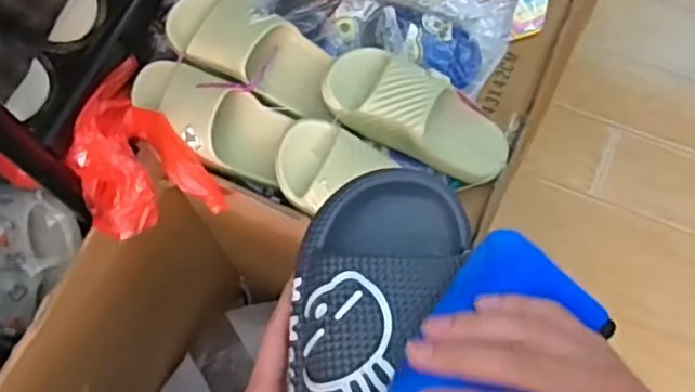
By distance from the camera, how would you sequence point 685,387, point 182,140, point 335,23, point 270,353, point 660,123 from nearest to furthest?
point 270,353 < point 182,140 < point 335,23 < point 685,387 < point 660,123

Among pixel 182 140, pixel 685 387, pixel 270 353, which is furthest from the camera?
pixel 685 387

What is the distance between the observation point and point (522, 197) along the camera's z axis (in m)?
1.720

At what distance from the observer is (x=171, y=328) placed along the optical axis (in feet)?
4.106

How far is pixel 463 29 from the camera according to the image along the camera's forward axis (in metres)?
0.916

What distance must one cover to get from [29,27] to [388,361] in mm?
532

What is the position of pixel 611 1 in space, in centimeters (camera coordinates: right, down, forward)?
(70.7, -52.1, 188.0)

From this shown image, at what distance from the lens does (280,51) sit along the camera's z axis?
0.811 metres

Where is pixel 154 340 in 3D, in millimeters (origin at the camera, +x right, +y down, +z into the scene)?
(-343, 256, 1243)

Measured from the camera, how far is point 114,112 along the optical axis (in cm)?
77.2

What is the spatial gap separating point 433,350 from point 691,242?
1459 millimetres

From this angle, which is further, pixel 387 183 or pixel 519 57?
pixel 519 57

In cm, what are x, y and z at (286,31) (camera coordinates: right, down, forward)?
(-7.0, -18.8, 80.4)

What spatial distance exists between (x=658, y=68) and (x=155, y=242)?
4.679 feet

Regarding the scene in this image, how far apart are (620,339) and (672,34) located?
821 millimetres

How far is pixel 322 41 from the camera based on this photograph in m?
0.874

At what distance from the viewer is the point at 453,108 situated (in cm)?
81.0

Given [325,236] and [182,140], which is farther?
[182,140]

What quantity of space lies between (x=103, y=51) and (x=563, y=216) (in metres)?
1.240

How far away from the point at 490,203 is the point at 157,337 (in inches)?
27.29

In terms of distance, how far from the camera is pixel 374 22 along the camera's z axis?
2.835 ft

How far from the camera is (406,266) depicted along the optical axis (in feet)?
1.365

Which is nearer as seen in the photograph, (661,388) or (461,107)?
(461,107)
